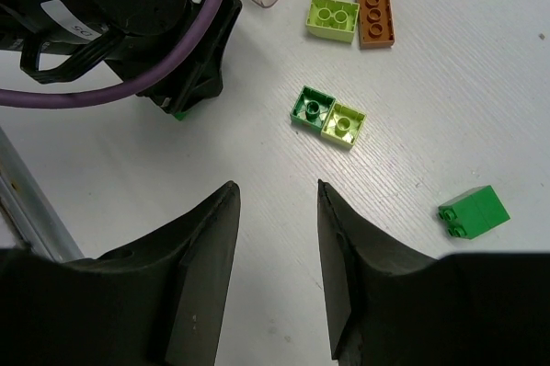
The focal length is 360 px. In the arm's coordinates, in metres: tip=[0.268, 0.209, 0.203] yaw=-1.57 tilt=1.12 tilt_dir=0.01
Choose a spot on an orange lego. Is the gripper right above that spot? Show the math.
Orange lego: pixel (377, 32)
Going straight down, the gripper lands at: (293, 215)
Offset right in the picture ≈ 0.084 m
Offset up in the picture ≈ 0.178 m
Picture right, in the arm's axes = (cos(yaw), sin(yaw)) = (cos(-1.57), sin(-1.57)) = (0.001, -1.000)
Picture up, in the arm's axes = (-sin(yaw), cos(yaw)) = (1.000, 0.001)
Move = offset right × picture right + offset up × picture up = 0.084 × (0.001, -1.000) + 0.178 × (1.000, 0.001) = (0.178, -0.084) m
New position = tip + move = (0.268, 0.209) + (0.178, -0.084) = (0.446, 0.125) m
Length of the move = √(0.178² + (-0.084)²) = 0.197 m
Lined up (within 0.02 m)? 0.197 ≥ 0.02, so no
